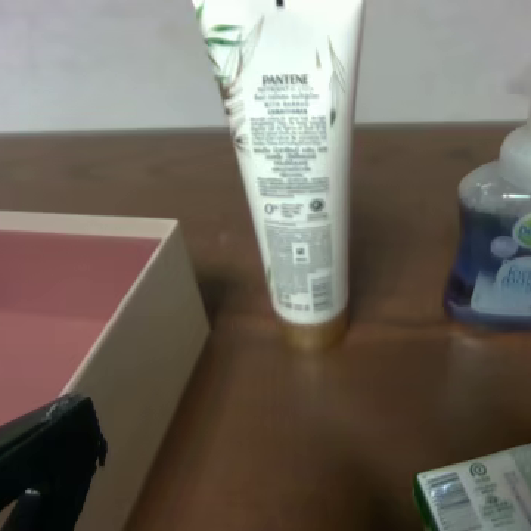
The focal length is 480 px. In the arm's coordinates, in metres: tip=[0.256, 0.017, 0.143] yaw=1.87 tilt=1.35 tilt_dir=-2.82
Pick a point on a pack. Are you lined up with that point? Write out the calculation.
Pack: at (496, 494)
Going straight down, the gripper lands: below the image
Error right in the image ~ 0.064 m
Error up in the image ~ 0.051 m
Image right, in the arm's axes = (cos(yaw), sin(yaw)) = (cos(1.87), sin(1.87)) = (-0.295, 0.956)
Image up, in the arm's axes = (-sin(yaw), cos(yaw)) = (-0.956, -0.295)
Move = error right * image right + error up * image up = 0.064 * (-0.295, 0.956) + 0.051 * (-0.956, -0.295) = (-0.068, 0.046) m
Target = tip + move = (0.256, 0.017) + (-0.068, 0.046) = (0.188, 0.063) m
Distance to move = sqrt((-0.068)**2 + 0.046**2) = 0.082 m
Lined up (within 0.02 m)? 0.082 >= 0.02, so no
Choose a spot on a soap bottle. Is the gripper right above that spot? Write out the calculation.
Soap bottle: at (525, 221)
Going straight down, the gripper lands: below the image
Error right in the image ~ 0.103 m
Error up in the image ~ 0.165 m
Image right, in the arm's axes = (cos(yaw), sin(yaw)) = (cos(1.87), sin(1.87)) = (-0.295, 0.956)
Image up, in the arm's axes = (-sin(yaw), cos(yaw)) = (-0.956, -0.295)
Move = error right * image right + error up * image up = 0.103 * (-0.295, 0.956) + 0.165 * (-0.956, -0.295) = (-0.188, 0.050) m
Target = tip + move = (0.256, 0.017) + (-0.188, 0.050) = (0.068, 0.067) m
Distance to move = sqrt((-0.188)**2 + 0.050**2) = 0.195 m
Lined up (within 0.02 m)? 0.195 >= 0.02, so no
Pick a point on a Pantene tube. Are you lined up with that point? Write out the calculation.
Pantene tube: at (292, 162)
Going straight down, the gripper lands: below the image
Error right in the image ~ -0.018 m
Error up in the image ~ 0.163 m
Image right, in the arm's axes = (cos(yaw), sin(yaw)) = (cos(1.87), sin(1.87)) = (-0.295, 0.956)
Image up, in the arm's axes = (-sin(yaw), cos(yaw)) = (-0.956, -0.295)
Move = error right * image right + error up * image up = -0.018 * (-0.295, 0.956) + 0.163 * (-0.956, -0.295) = (-0.151, -0.065) m
Target = tip + move = (0.256, 0.017) + (-0.151, -0.065) = (0.105, -0.048) m
Distance to move = sqrt((-0.151)**2 + (-0.065)**2) = 0.164 m
Lined up (within 0.02 m)? 0.164 >= 0.02, so no
